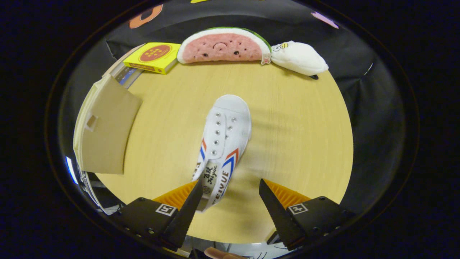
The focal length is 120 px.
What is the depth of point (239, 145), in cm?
18.2
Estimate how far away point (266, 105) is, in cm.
25.0
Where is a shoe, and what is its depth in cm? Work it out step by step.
Location: (225, 140)
Opposite edges: (199, 149), (240, 159)
Size in the image = sqrt((240 - 199)**2 + (159 - 149)**2) = 42 px
Real size ~ 6.5 cm
Distance from the camera = focal length * real size / size in the image = 120 * 6.5 / 42 = 18.6 cm
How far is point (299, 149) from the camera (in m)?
0.212
